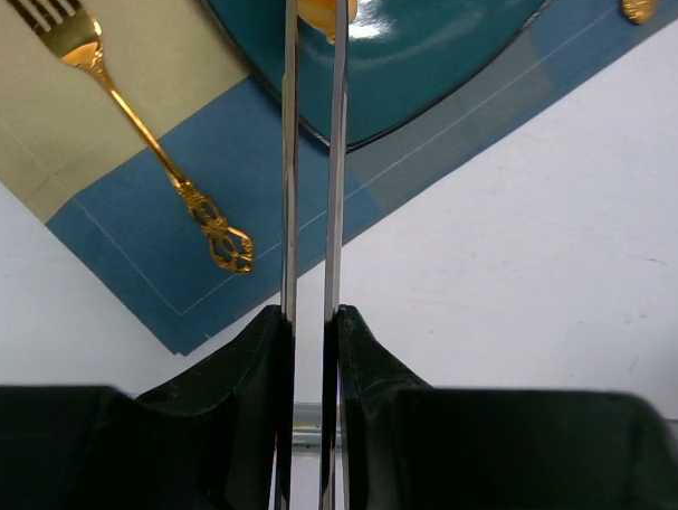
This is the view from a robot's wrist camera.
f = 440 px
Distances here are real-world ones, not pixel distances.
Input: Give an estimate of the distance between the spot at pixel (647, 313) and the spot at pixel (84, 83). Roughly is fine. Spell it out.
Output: eighteen inches
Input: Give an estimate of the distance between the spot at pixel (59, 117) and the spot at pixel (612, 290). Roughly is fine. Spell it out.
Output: sixteen inches
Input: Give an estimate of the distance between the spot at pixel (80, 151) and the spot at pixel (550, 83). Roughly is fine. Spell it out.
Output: eleven inches
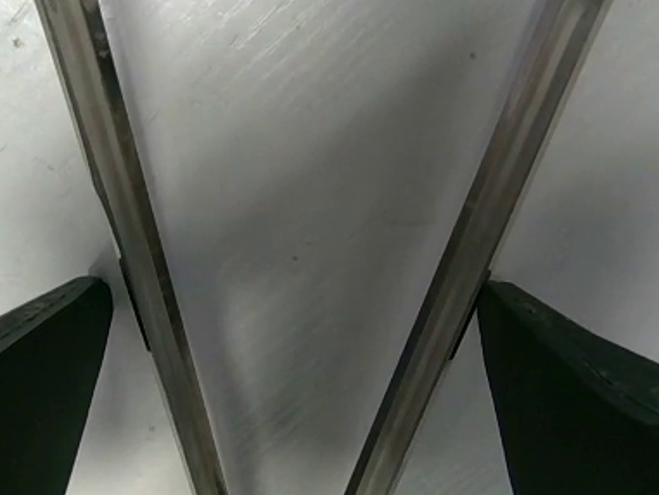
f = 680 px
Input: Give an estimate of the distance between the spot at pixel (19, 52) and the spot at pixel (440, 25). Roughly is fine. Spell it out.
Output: three inches
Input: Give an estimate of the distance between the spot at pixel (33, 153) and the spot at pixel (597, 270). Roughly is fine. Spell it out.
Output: five inches
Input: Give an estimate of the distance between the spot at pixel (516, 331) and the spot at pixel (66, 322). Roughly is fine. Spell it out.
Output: three inches
